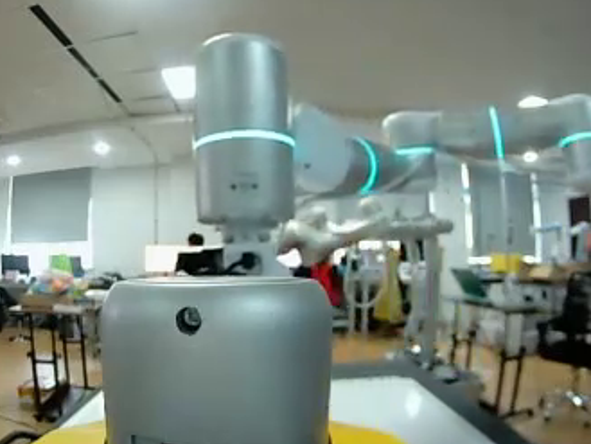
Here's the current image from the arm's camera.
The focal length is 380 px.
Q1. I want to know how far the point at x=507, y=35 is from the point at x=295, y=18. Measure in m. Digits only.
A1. 1.68

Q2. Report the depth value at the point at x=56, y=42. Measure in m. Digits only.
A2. 2.17

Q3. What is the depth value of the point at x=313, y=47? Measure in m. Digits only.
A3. 2.88

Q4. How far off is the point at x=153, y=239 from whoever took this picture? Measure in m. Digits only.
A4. 4.59

